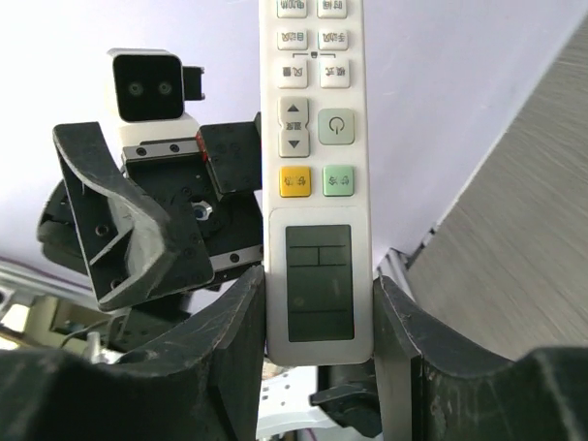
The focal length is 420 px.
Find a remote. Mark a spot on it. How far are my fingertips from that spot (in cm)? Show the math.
Where the fingertips would meet: pixel (322, 281), depth ≈ 14.9 cm
Remote: pixel (312, 53), depth ≈ 14.2 cm
Forward = object depth - fingertip depth = 14.2 - 14.9 = -0.7 cm
Right of the fingertips ≈ -0.3 cm
Down from the fingertips ≈ -7.8 cm
Distance = √(forward² + right² + down²) = √((-0.7)² + (-0.3)² + (-7.8)²) = 7.8 cm
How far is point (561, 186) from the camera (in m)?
0.451
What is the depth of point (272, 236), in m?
0.134
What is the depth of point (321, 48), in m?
0.143
